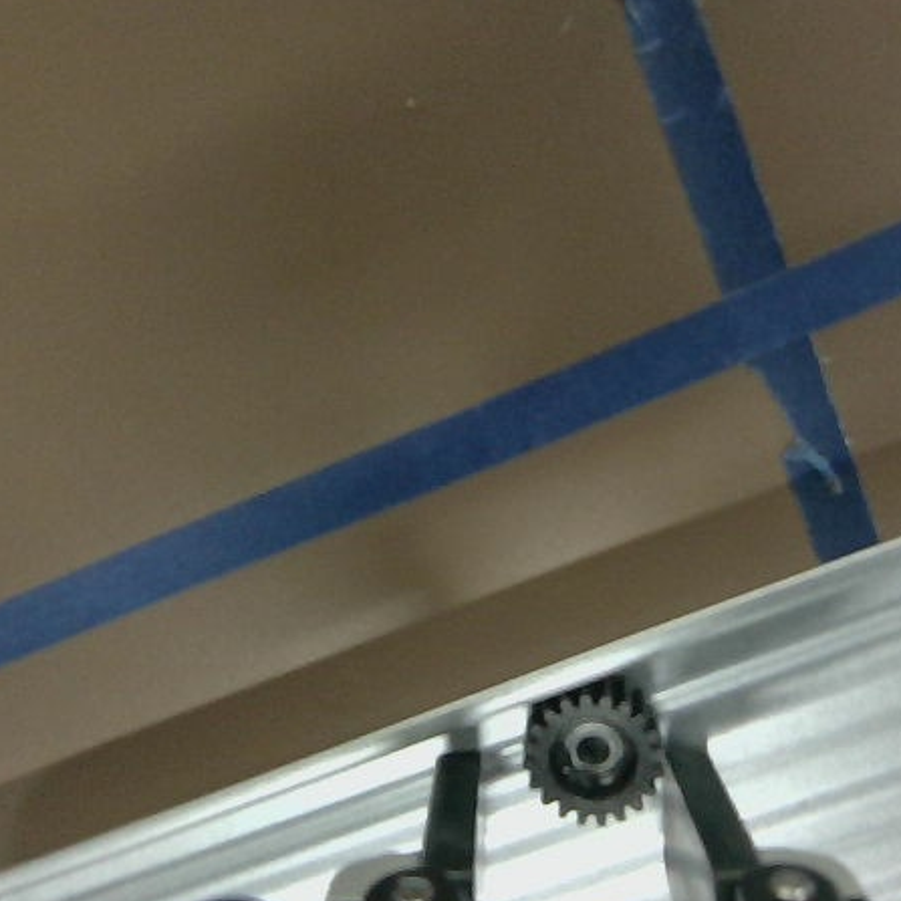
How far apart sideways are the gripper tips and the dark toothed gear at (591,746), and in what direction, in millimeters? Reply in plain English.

Best guess: 3 millimeters right.

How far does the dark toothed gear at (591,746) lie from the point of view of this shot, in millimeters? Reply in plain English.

Looks like 148 millimeters.

